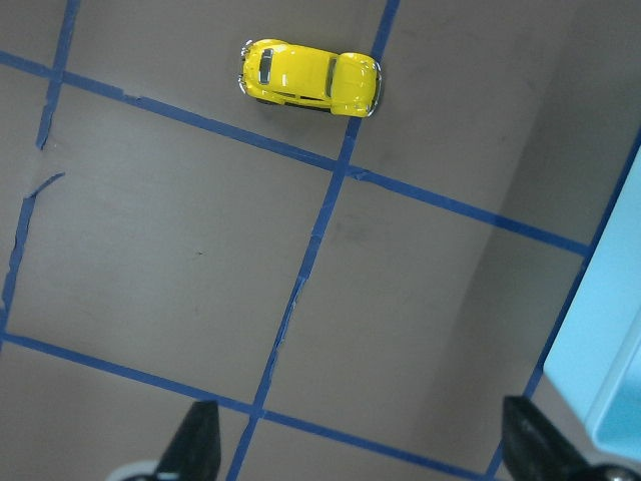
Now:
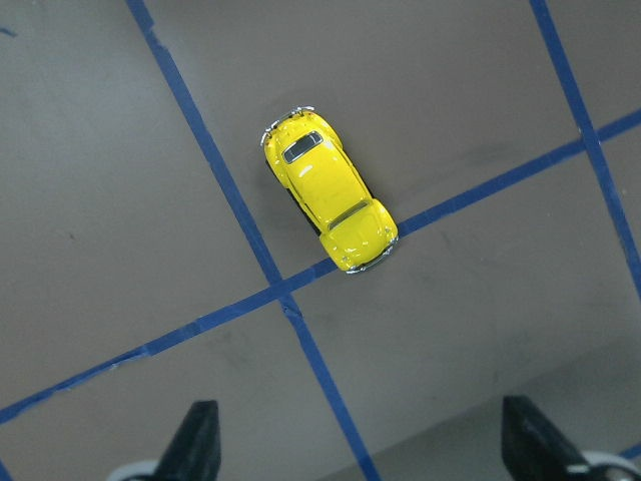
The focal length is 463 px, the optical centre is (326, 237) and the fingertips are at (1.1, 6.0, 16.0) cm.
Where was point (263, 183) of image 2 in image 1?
[269, 115]
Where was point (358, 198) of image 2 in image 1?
[326, 60]
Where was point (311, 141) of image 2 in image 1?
[269, 57]
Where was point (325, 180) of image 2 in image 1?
[297, 70]
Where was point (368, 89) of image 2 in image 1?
out of view
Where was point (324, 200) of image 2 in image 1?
[308, 80]
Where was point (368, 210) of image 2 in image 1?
[340, 62]
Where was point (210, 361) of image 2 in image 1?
[343, 250]
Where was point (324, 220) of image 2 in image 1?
[321, 94]
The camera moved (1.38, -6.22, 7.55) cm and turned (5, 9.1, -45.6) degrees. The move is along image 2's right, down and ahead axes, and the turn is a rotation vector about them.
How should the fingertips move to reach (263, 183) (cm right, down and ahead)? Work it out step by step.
Match in image 1: (269, 115)
Lens distortion: small
With the camera's turn undone = (269, 115) rotated by (-5, -9.1, 45.6) degrees = (292, 120)
Disparity in y = 120 - 183 = -63 px
Pixels from centre = 120 - 237 = -117 px
Depth = (focal length * move down - pixels from centre * move ahead) / disparity = (463 * (-6.22) - (-117) * 7.55) / (-63) = (-2879.86 - (-883.35)) / (-63) = -1996.51 / (-63) = 31.7 cm
Right of the camera = (x - centre x) * depth / focal length = (263 - 326) * 31.7 / 463 = -4.3 cm
Down from the camera = (y - centre y) * depth / focal length = (183 - 237) * 31.7 / 463 = -3.7 cm
Offset = (right, down, depth) - fingertips = (-4.3, -3.7, 31.7) - (1.1, 6.0, 16.0) = (-5.4, -9.7, 15.7) cm
Would closing now pinch that exact spot? no
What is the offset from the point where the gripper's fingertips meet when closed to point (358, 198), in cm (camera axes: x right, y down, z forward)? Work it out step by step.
Match in image 1: (326, 60)
Lens distortion: small
With the camera's turn undone = (326, 60) rotated by (-5, -9.1, 45.6) degrees = (368, 126)
Disparity in y = 126 - 198 = -72 px
Pixels from centre = 126 - 237 = -111 px
Depth = (focal length * move down - pixels from centre * move ahead) / disparity = (463 * (-6.22) - (-111) * 7.55) / (-72) = (-2879.86 - (-838.05)) / (-72) = -2041.81 / (-72) = 28.4 cm
Right of the camera = (x - centre x) * depth / focal length = (358 - 326) * 28.4 / 463 = 2.0 cm
Down from the camera = (y - centre y) * depth / focal length = (198 - 237) * 28.4 / 463 = -2.4 cm
Offset = (right, down, depth) - fingertips = (2.0, -2.4, 28.4) - (1.1, 6.0, 16.0) = (0.9, -8.4, 12.4) cm
Would closing now pinch that exact spot? no
